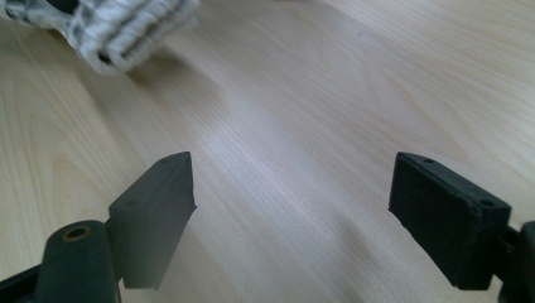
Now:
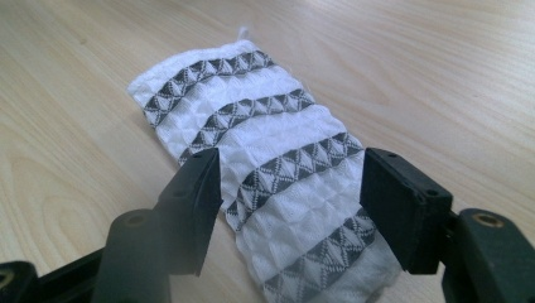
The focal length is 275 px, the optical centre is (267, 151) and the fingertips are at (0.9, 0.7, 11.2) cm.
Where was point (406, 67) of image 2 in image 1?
[486, 119]
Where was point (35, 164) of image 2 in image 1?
[77, 171]
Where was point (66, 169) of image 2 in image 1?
[107, 181]
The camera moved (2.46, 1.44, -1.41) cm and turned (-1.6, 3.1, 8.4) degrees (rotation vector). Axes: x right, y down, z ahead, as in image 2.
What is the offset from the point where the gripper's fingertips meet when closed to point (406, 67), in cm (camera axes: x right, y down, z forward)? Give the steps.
Same point in image 1: (486, 119)
Lens distortion: small
Without the rotation = (486, 119) rotated by (1.6, -3.1, -8.4) degrees = (457, 83)
Parallax in x = 457 - 406 = 51 px
Pixels from centre = 457 - 267 = 190 px
Depth = (focal length * move right - pixels from centre * move ahead) / parallax = (275 * 2.46 - 190 * (-1.41)) / 51 = (676.5 - (-267.9)) / 51 = 944.4 / 51 = 18.5 cm
Right of the camera: about 9.5 cm
Down from the camera: about -5.7 cm
Offset = (right, down, depth) - fingertips = (9.5, -5.7, 18.5) - (0.9, 0.7, 11.2) = (8.6, -6.4, 7.3) cm
Between the fingers? no
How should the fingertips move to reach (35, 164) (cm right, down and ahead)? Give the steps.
Same point in image 1: (77, 171)
Lens distortion: small
Without the rotation = (77, 171) rotated by (1.6, -3.1, -8.4) degrees = (60, 194)
Parallax in y = 194 - 164 = 30 px
Pixels from centre = 194 - 151 = 43 px
Depth = (focal length * move down - pixels from centre * move ahead) / parallax = (275 * 1.44 - 43 * (-1.41)) / 30 = (396 - (-60.63)) / 30 = 456.63 / 30 = 15.2 cm
Right of the camera = (x - centre x) * depth / focal length = (35 - 267) * 15.2 / 275 = -12.8 cm
Down from the camera = (y - centre y) * depth / focal length = (164 - 151) * 15.2 / 275 = 0.7 cm
Offset = (right, down, depth) - fingertips = (-12.8, 0.7, 15.2) - (0.9, 0.7, 11.2) = (-13.7, 0.0, 4.0) cm
Between the fingers? no
